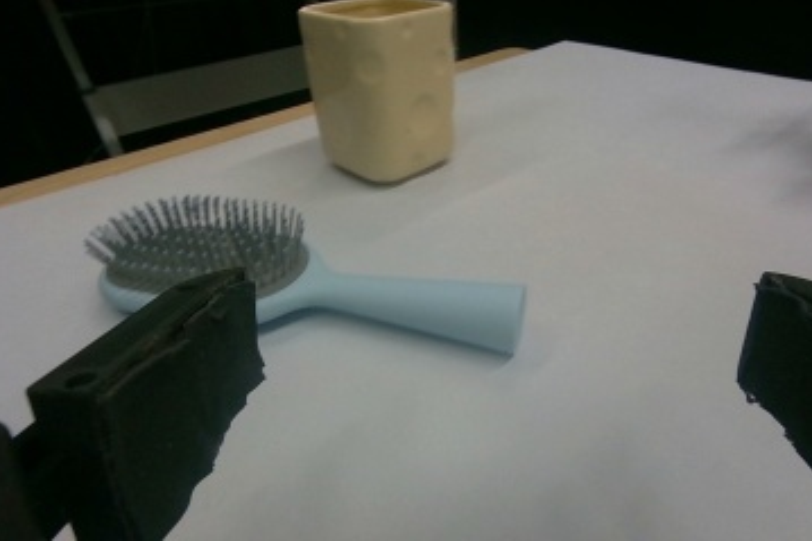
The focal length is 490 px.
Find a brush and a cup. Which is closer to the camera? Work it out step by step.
Brush: pixel (182, 238), depth ≈ 24.7 cm
Cup: pixel (376, 39), depth ≈ 29.3 cm
Depths: 24.7 < 29.3
Answer: brush
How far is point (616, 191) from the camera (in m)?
0.34
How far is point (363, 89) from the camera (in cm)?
31.0
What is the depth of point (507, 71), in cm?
58.9
